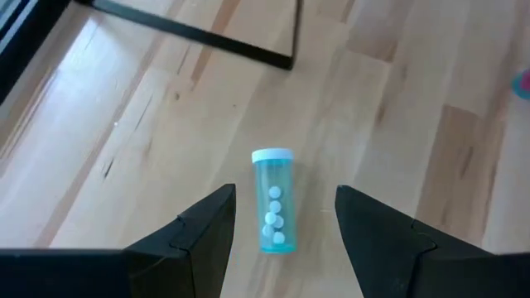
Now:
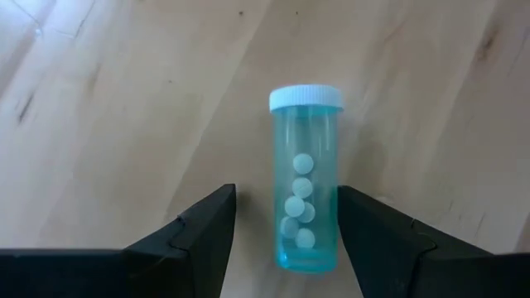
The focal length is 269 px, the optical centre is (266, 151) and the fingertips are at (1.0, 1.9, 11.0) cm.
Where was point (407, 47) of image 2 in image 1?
[333, 119]
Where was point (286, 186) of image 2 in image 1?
[265, 206]
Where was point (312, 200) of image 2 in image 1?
[281, 214]
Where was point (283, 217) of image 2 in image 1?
[264, 225]
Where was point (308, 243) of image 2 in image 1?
[280, 240]
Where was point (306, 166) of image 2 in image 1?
[277, 194]
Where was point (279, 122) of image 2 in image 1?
[258, 169]
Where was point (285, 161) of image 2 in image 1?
[263, 192]
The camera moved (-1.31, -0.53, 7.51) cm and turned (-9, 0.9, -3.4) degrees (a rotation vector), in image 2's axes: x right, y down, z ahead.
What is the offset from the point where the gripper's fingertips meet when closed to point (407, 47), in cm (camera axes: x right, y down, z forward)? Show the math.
In image 1: (333, 119)
Lens distortion: small
With the camera's turn undone = (333, 119) rotated by (9, -0.9, 3.4) degrees = (334, 79)
Shift in x = 334 − 407 = -73 px
Pixels from centre = 334 − 266 = 68 px
Depth = (focal length × move right − pixels from centre × move ahead) ÷ shift = (269 × (-1.31) − 68 × 7.51) ÷ (-73) = (-352.39 − 510.68) ÷ (-73) = -863.07 ÷ (-73) = 11.8 cm
Right of the camera = (x − centre x) × depth ÷ focal length = (407 − 266) × 11.8 ÷ 269 = 6.2 cm
Down from the camera = (y − centre y) × depth ÷ focal length = (47 − 151) × 11.8 ÷ 269 = -4.6 cm
From the fingertips = (right, down, depth) − fingertips = (6.2, -4.6, 11.8) − (1.0, 1.9, 11.0) = (5.2, -6.5, 0.8) cm
Between the fingers? no
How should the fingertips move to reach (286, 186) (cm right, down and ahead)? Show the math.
In image 1: (265, 206)
Lens distortion: small
With the camera's turn undone = (265, 206) rotated by (9, -0.9, 3.4) degrees = (259, 163)
Shift in x = 259 − 286 = -27 px
Pixels from centre = 259 − 266 = -7 px
Depth = (focal length × move right − pixels from centre × move ahead) ÷ shift = (269 × (-1.31) − (-7) × 7.51) ÷ (-27) = (-352.39 − (-52.57)) ÷ (-27) = -299.82 ÷ (-27) = 11.1 cm
Right of the camera = (x − centre x) × depth ÷ focal length = (286 − 266) × 11.1 ÷ 269 = 0.8 cm
Down from the camera = (y − centre y) × depth ÷ focal length = (186 − 151) × 11.1 ÷ 269 = 1.4 cm
From the fingertips = (right, down, depth) − fingertips = (0.8, 1.4, 11.1) − (1.0, 1.9, 11.0) = (-0.2, -0.5, 0.1) cm
Between the fingers? yes
